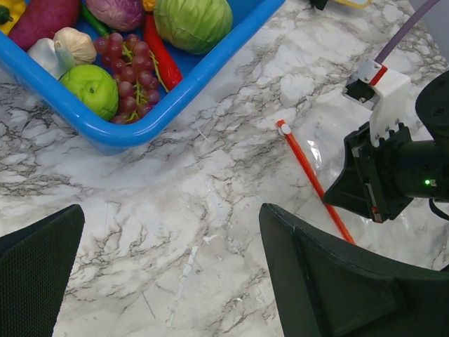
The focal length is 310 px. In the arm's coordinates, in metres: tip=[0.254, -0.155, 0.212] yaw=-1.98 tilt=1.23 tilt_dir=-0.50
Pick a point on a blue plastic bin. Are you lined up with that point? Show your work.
Blue plastic bin: at (111, 137)
Where the gripper would land if it went straight down: (130, 250)
Error right in the picture ≈ -0.031 m
Error up in the picture ≈ 0.072 m
Picture right, in the arm's axes = (cos(yaw), sin(yaw)) = (cos(-1.98), sin(-1.98)) = (-0.398, -0.917)
Picture up, in the arm's axes = (-sin(yaw), cos(yaw)) = (0.917, -0.398)
Move = error right * picture right + error up * picture up = -0.031 * (-0.398, -0.917) + 0.072 * (0.917, -0.398) = (0.078, 0.000) m
Target = tip + move = (0.254, -0.155) + (0.078, 0.000) = (0.332, -0.155) m
Length of the move = sqrt(0.078^2 + 0.000^2) = 0.078 m
Lined up (within 0.02 m)? 0.078 >= 0.02, so no
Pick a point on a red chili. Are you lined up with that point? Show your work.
Red chili: at (169, 73)
Where the gripper would land if it went straight down: (130, 250)
Error right in the picture ≈ 0.032 m
Error up in the picture ≈ 0.210 m
Picture right, in the arm's axes = (cos(yaw), sin(yaw)) = (cos(-1.98), sin(-1.98)) = (-0.398, -0.917)
Picture up, in the arm's axes = (-sin(yaw), cos(yaw)) = (0.917, -0.398)
Move = error right * picture right + error up * picture up = 0.032 * (-0.398, -0.917) + 0.210 * (0.917, -0.398) = (0.180, -0.113) m
Target = tip + move = (0.254, -0.155) + (0.180, -0.113) = (0.434, -0.268) m
Length of the move = sqrt(0.180^2 + (-0.113)^2) = 0.213 m
Lined up (within 0.02 m)? 0.213 >= 0.02, so no
